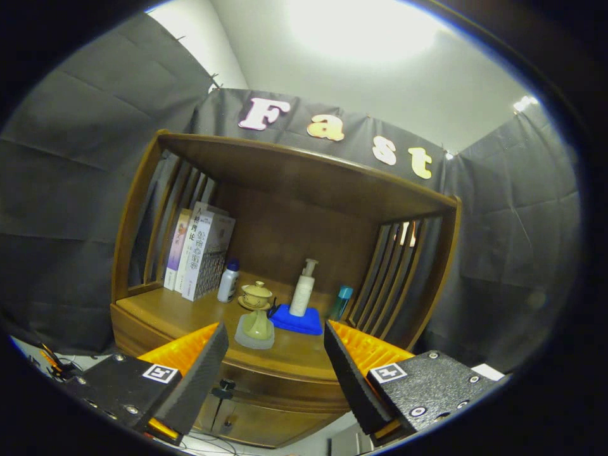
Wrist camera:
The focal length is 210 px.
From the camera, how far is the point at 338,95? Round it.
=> 67 inches.
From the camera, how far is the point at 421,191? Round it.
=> 12 inches.
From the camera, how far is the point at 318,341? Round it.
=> 16 inches.
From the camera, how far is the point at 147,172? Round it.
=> 11 inches.
